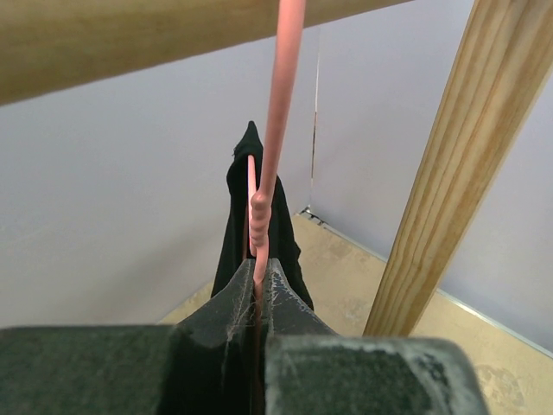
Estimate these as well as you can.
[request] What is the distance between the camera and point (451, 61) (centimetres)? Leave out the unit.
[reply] 48.8
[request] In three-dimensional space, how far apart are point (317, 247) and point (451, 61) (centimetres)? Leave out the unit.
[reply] 43.1
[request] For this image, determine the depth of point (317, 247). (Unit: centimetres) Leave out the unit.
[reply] 74.7
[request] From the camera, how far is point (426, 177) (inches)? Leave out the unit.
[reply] 9.5
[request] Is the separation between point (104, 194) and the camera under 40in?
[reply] Yep
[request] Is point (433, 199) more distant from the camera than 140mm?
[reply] Yep
